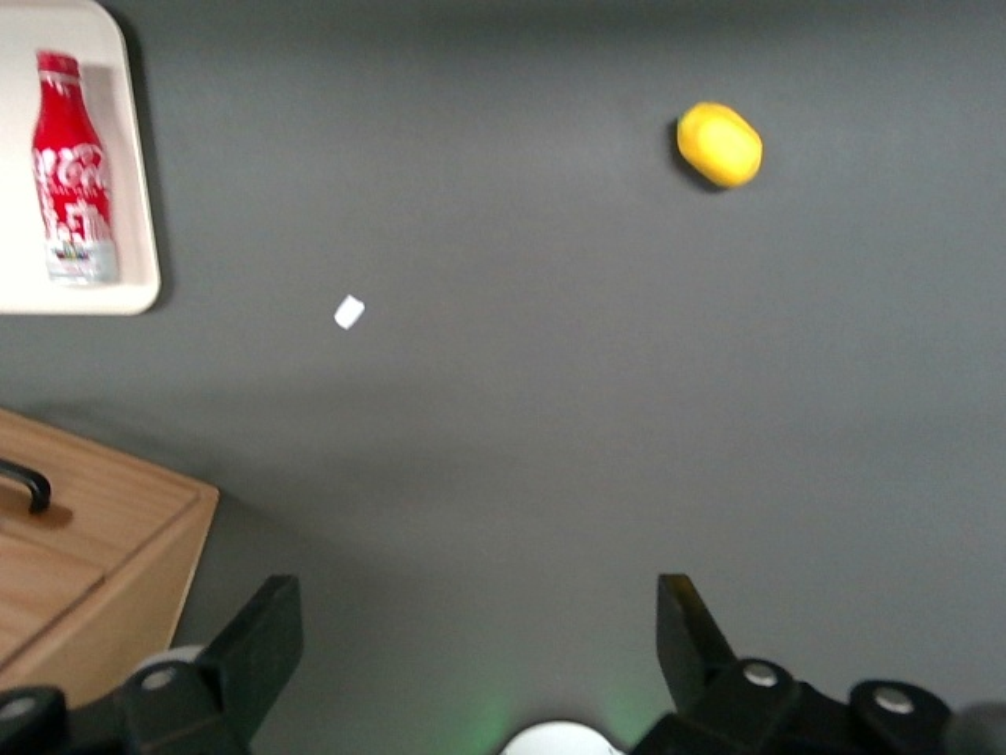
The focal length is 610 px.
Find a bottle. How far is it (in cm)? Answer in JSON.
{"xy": [71, 169], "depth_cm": 50.8}
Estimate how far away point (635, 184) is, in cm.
56.2
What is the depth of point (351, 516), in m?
0.65
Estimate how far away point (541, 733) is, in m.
0.71
